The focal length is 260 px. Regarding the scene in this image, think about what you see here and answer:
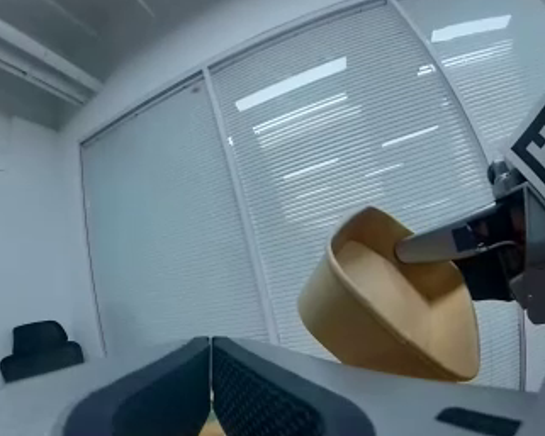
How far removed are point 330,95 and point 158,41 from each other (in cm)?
125.4

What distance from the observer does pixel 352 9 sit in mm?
1187

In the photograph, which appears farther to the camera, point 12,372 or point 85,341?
point 85,341

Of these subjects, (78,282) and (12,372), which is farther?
(78,282)

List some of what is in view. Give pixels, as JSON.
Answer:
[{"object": "container", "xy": [393, 301]}]

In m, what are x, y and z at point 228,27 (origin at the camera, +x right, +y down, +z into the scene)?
(-0.214, -1.165, 1.337)

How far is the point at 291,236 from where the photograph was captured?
1.160 meters

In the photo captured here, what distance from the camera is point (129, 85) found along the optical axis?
1.455 metres

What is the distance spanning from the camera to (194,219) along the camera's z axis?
4.169 feet

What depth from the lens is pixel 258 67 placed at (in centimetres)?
127.0

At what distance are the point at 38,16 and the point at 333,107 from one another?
2418 mm

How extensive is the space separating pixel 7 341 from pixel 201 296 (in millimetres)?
1193

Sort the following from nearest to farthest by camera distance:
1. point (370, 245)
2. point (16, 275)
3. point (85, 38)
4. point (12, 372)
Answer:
point (370, 245), point (12, 372), point (16, 275), point (85, 38)

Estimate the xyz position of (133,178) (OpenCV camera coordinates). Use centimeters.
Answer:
(-83.1, -24.1, 137.9)

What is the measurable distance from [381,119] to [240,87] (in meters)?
0.723

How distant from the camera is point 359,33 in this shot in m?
1.176

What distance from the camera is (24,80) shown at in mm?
1294

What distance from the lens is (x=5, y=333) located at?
2.868 ft
